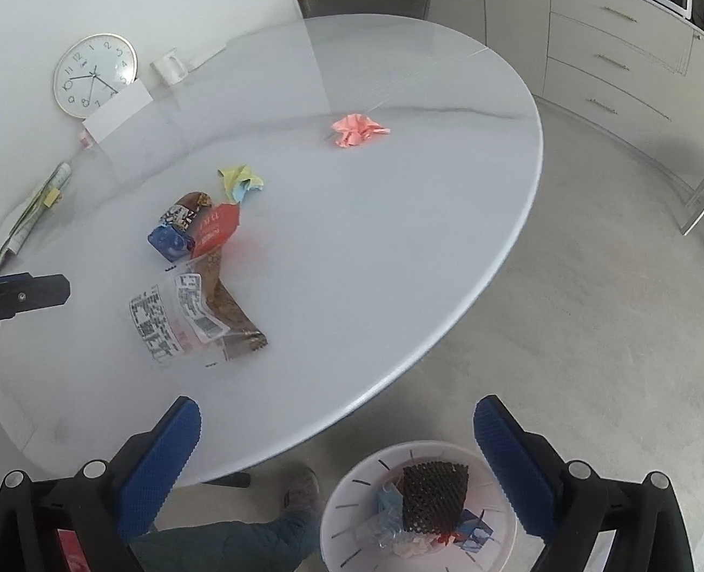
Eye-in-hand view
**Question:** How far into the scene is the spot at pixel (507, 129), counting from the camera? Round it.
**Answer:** 13 in

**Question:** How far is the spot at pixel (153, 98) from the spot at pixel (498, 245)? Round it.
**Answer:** 36 in

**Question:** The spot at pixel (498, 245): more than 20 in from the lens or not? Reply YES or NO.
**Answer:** NO

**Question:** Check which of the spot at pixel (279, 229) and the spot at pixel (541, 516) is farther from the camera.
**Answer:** the spot at pixel (279, 229)

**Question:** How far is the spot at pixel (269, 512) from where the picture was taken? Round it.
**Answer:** 31 in

